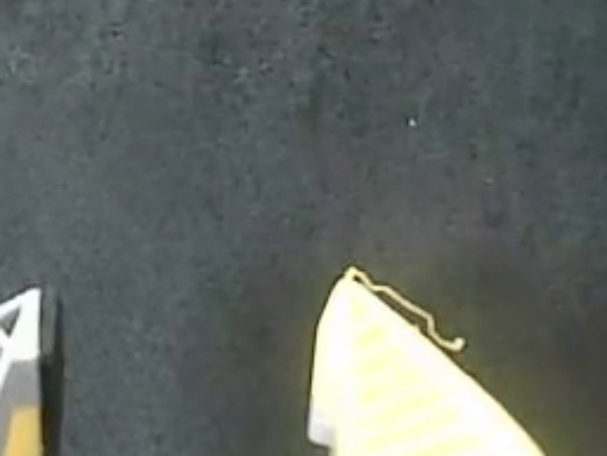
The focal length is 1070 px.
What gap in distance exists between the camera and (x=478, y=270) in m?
0.154

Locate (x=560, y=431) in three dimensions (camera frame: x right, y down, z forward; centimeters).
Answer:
(3.2, 2.6, 15.0)

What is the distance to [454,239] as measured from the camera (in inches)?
6.09

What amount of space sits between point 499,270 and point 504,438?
0.052 meters

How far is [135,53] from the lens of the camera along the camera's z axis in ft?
0.536

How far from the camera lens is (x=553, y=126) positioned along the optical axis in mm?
156

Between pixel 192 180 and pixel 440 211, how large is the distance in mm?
35

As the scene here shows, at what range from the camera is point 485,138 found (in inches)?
6.17

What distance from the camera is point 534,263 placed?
0.503 feet

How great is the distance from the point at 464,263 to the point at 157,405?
1.85 inches

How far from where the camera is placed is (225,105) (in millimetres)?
161

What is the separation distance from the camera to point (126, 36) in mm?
164

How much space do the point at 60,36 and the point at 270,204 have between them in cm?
4.3

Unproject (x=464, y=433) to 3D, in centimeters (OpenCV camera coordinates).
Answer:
(1.4, 1.9, 10.5)

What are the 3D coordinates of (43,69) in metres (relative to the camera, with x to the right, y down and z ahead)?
(-0.040, -0.025, 0.164)

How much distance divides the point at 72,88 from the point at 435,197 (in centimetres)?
5.7

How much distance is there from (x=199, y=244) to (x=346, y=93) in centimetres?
3.1

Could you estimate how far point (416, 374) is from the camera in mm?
114
